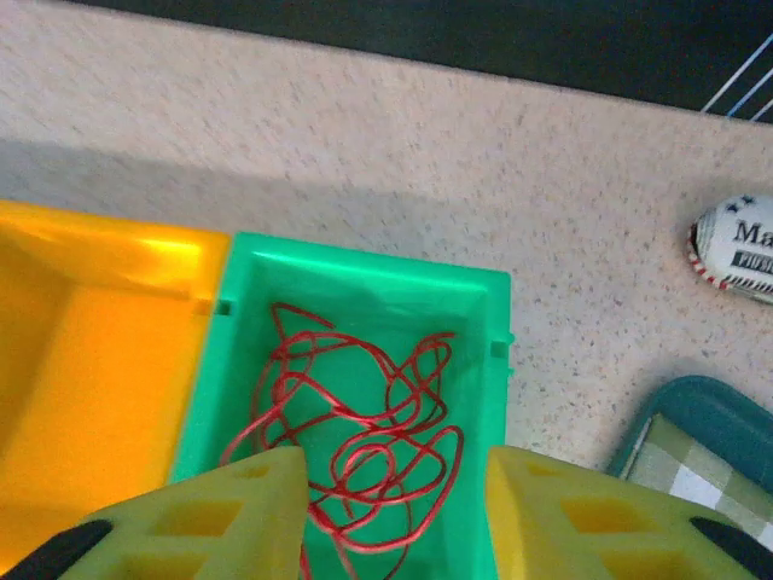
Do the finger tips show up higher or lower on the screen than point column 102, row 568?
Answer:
higher
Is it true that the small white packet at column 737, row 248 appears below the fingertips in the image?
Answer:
no
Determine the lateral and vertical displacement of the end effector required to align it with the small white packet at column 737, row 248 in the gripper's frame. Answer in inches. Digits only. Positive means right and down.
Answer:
(+7.8, +0.9)
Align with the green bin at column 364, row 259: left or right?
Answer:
left
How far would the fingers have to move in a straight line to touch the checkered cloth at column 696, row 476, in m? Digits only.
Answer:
0.221
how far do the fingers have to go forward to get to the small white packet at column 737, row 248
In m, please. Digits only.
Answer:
0.186
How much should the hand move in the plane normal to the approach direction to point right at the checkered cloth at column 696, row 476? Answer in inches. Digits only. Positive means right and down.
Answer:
(+6.1, +4.6)
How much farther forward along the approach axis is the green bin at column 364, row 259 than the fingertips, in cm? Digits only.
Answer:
11.9
